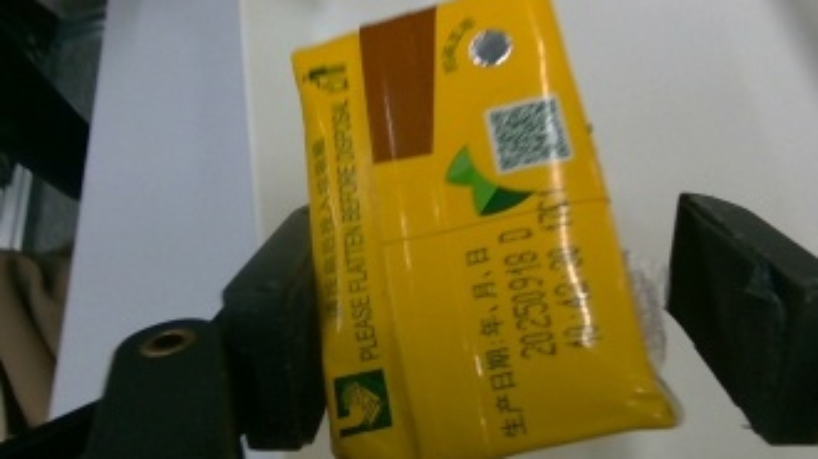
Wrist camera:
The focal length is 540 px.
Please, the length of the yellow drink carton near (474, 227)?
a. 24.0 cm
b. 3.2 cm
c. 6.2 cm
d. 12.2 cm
c.
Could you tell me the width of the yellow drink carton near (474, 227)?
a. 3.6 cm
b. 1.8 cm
a.
